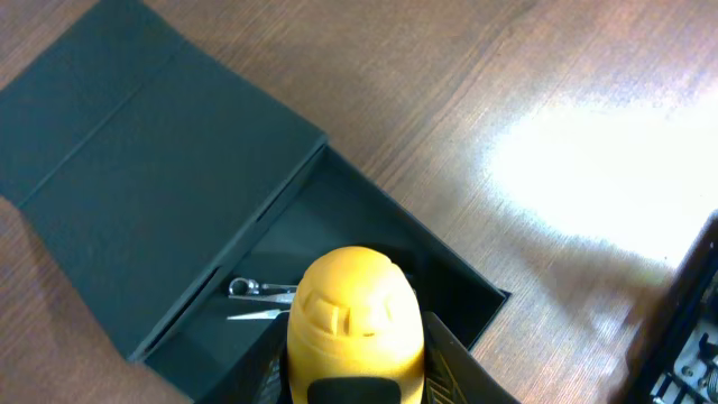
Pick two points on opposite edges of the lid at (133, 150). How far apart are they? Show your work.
True span ~ 19.5 cm
Edge pixels: (49, 248), (211, 61)
Apparent span = sqrt((211 - 49)**2 + (248 - 61)**2) = 247 px
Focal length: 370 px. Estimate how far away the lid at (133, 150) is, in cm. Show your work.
Distance from the camera = focal length * true span / apparent span = 370 * 19.5 / 247 = 29.2 cm
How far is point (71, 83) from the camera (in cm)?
31.3
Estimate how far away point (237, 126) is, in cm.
27.8
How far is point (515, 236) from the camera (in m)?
0.364
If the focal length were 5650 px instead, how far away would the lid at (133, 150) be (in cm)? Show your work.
Distance from the camera = focal length * true span / apparent span = 5650 * 19.5 / 247 = 446.1 cm
